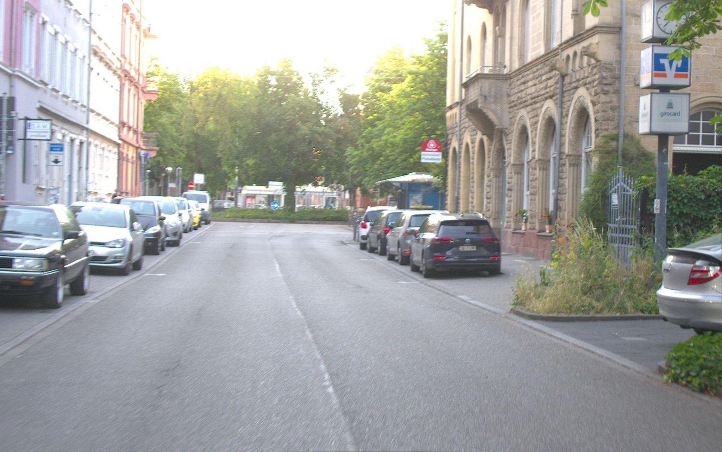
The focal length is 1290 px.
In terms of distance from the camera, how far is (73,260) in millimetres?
17794

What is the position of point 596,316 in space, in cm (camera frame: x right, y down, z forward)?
(330, 131, 1784)

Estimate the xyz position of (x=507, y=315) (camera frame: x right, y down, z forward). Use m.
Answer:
(2.21, 1.39, 19.10)

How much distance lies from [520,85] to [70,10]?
58.8 ft

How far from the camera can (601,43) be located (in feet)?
94.0

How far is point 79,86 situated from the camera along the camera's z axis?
50114mm

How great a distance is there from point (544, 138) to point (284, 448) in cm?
2810

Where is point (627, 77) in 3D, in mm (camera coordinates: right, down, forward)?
(5962, -3172, 28540)

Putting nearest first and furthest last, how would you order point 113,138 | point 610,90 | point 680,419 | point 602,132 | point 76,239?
1. point 680,419
2. point 76,239
3. point 610,90
4. point 602,132
5. point 113,138

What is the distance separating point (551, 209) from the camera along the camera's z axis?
34661mm

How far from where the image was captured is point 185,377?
434 inches

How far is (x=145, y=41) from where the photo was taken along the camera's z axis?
3018 inches

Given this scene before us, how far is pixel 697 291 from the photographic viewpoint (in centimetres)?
1386

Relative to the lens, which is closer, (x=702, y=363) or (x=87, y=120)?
(x=702, y=363)

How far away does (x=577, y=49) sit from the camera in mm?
31448

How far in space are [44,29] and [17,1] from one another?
4295 mm

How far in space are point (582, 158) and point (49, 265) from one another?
682 inches

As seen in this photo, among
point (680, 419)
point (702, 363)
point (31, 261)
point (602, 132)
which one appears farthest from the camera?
point (602, 132)

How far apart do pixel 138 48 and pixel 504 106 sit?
38.0m

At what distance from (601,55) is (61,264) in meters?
15.7

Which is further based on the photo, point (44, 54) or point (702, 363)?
point (44, 54)

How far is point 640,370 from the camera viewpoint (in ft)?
41.3
